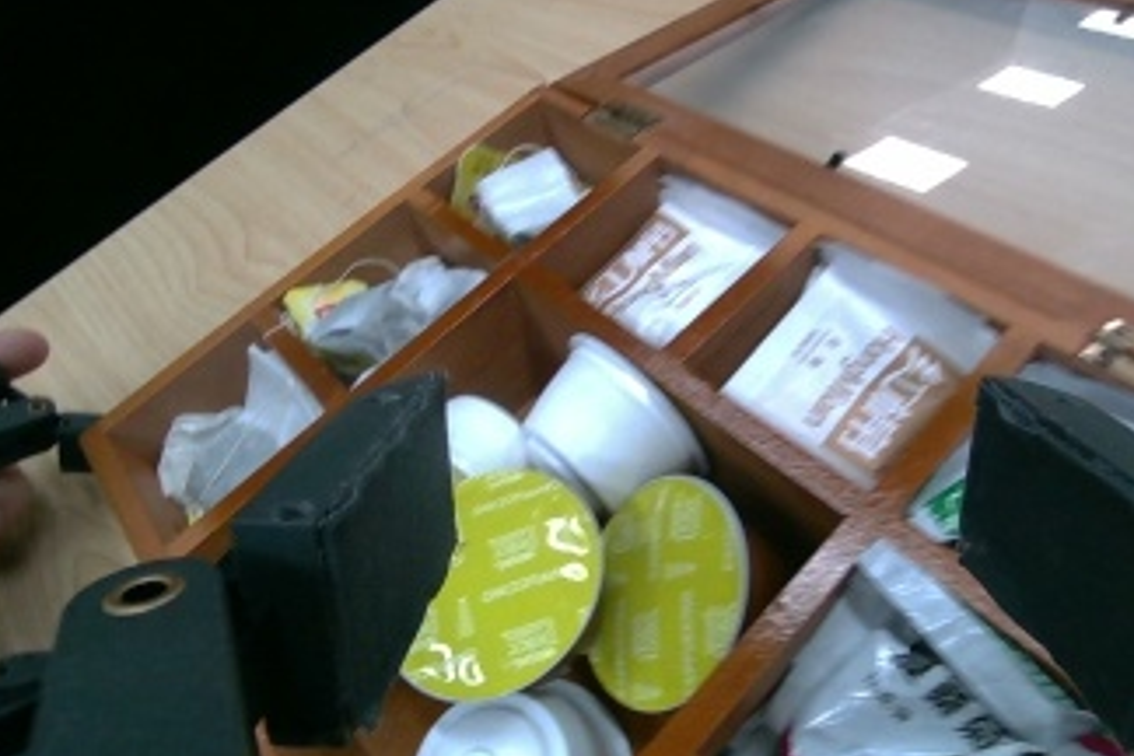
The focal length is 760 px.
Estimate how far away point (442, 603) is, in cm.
16.8
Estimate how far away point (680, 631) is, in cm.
16.6
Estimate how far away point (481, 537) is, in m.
0.174
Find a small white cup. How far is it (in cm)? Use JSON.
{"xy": [607, 435], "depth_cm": 19.4}
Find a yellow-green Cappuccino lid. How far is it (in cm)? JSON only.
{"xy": [509, 610], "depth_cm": 16.2}
